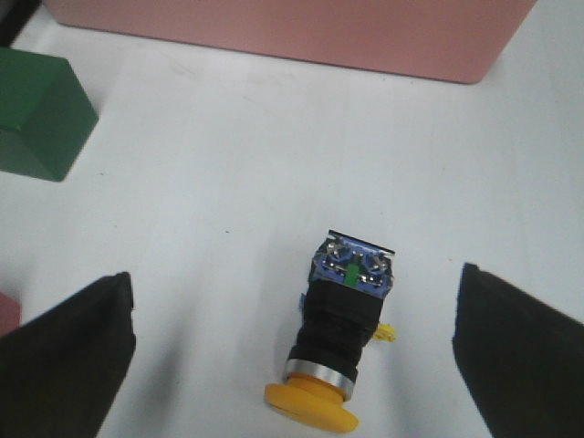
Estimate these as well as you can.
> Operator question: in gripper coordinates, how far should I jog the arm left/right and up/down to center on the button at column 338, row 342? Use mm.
Right: 20 millimeters / down: 47 millimeters
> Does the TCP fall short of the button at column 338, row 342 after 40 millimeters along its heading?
Yes
